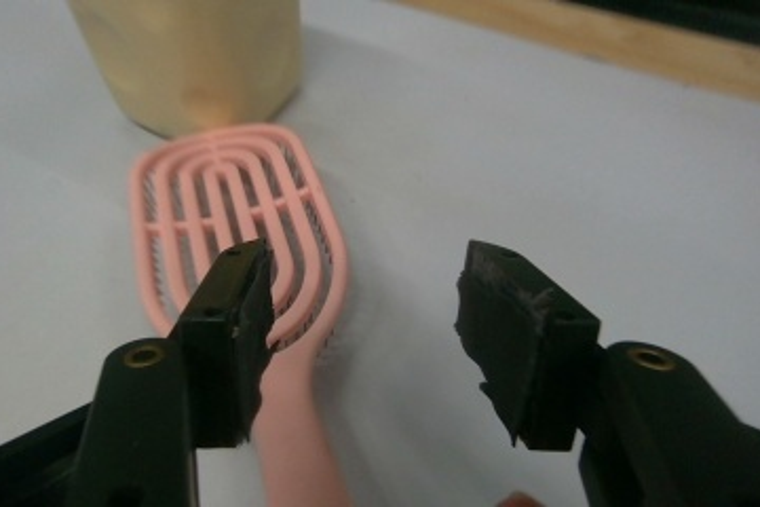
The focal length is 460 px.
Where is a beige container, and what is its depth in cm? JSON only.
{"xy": [197, 58], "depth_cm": 18.4}
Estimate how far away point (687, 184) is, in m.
0.22
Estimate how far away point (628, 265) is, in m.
0.20
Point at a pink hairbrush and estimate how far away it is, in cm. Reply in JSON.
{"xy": [226, 184], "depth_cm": 18.7}
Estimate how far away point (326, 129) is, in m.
0.25
